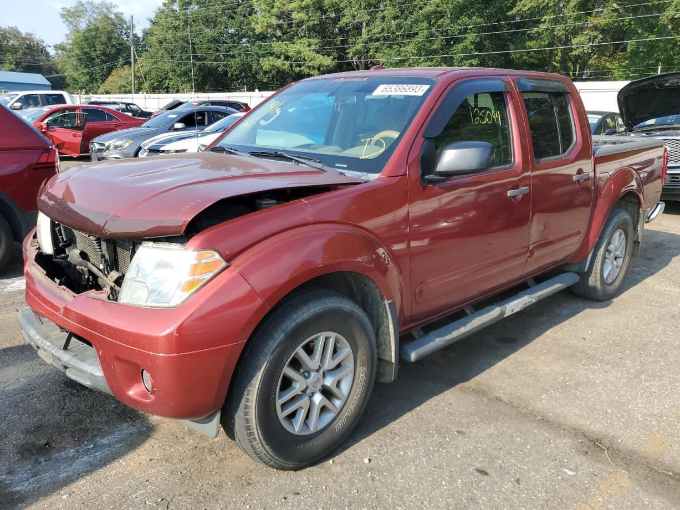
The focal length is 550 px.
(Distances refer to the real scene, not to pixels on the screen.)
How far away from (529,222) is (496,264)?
1.38ft

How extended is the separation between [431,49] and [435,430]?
133 ft

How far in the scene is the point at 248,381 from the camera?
2.36 meters

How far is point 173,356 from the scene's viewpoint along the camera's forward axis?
214 centimetres

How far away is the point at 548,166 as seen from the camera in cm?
389

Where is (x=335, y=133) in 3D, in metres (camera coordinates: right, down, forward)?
(-0.03, -0.74, 3.36)

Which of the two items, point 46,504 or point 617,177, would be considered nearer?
point 46,504

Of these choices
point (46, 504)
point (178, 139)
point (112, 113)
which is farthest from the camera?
point (112, 113)

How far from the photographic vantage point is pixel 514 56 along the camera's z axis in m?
40.6

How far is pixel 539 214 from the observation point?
3.86 m

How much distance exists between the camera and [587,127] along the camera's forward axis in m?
4.48

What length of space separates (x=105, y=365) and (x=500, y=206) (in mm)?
2447

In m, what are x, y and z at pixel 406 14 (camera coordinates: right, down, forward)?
(4.93, -17.82, 40.81)

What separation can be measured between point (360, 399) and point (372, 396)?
575 millimetres

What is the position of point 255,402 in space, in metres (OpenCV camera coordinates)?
(-0.37, 0.64, 2.37)

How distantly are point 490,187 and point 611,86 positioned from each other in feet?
87.7

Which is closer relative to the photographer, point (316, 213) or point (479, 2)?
point (316, 213)

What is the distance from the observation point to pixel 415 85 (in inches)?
131

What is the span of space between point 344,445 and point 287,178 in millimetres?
1429

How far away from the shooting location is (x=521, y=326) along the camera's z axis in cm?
459

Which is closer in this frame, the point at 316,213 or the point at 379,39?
the point at 316,213

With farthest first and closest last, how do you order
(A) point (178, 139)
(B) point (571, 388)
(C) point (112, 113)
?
1. (C) point (112, 113)
2. (A) point (178, 139)
3. (B) point (571, 388)

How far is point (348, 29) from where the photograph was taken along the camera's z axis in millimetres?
48281
